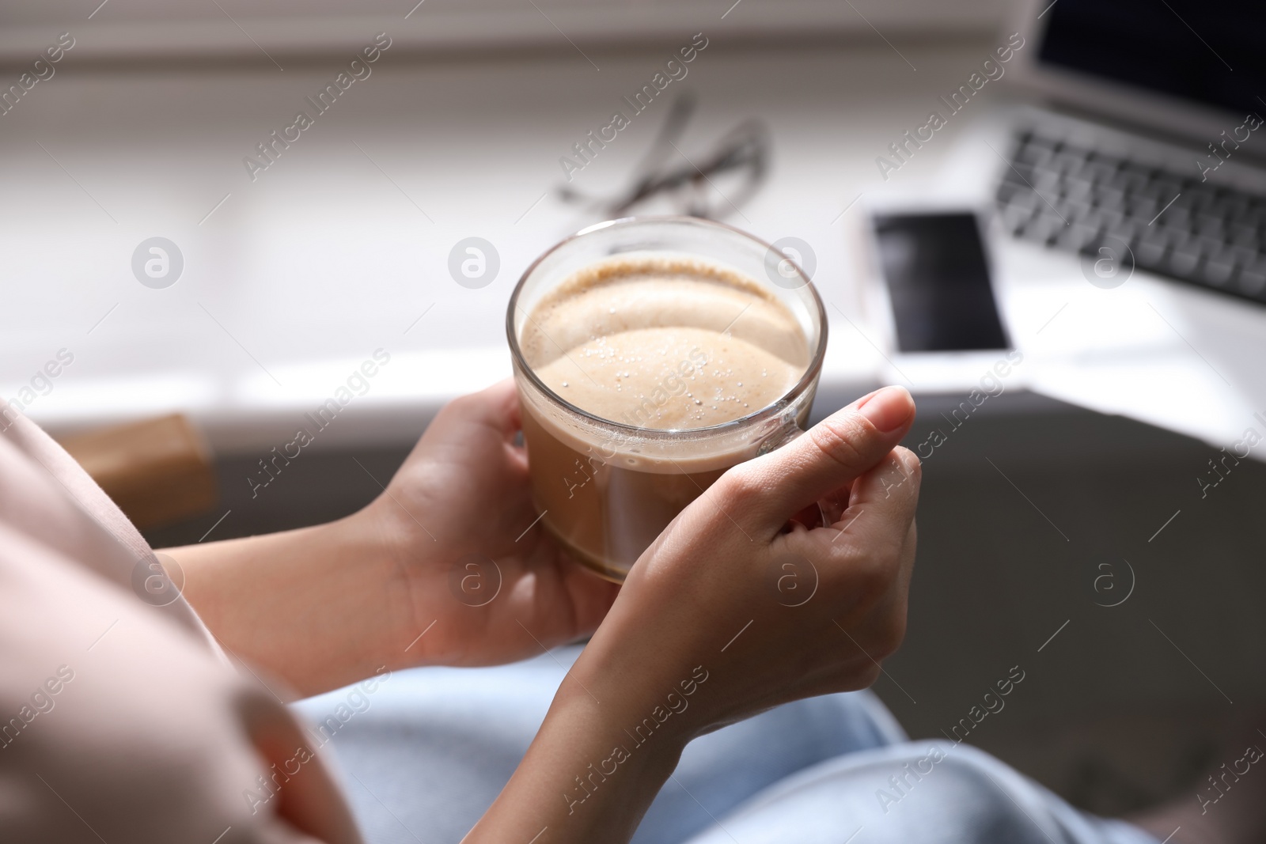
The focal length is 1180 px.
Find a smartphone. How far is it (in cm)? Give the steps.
Pixel: (937, 281)
Edges: (903, 211), (972, 350)
Apparent span = √((972 - 903)² + (350 - 211)²) = 155 px
Real span ≈ 7.0 cm
Distance = focal length · real span / apparent span = 1180 · 7.0 / 155 = 53.3 cm
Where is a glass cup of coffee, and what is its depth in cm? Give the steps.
Pixel: (655, 373)
Edges: (551, 531), (748, 234)
Apparent span = √((748 - 551)² + (531 - 234)²) = 356 px
Real span ≈ 11.5 cm
Distance = focal length · real span / apparent span = 1180 · 11.5 / 356 = 38.1 cm
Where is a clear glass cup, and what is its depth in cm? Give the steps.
Pixel: (634, 459)
Edges: (574, 553), (731, 227)
Apparent span = √((731 - 574)² + (553 - 227)²) = 362 px
Real span ≈ 11.6 cm
Distance = focal length · real span / apparent span = 1180 · 11.6 / 362 = 37.8 cm
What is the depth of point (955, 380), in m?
0.506
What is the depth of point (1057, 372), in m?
0.507
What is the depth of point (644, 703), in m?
0.338
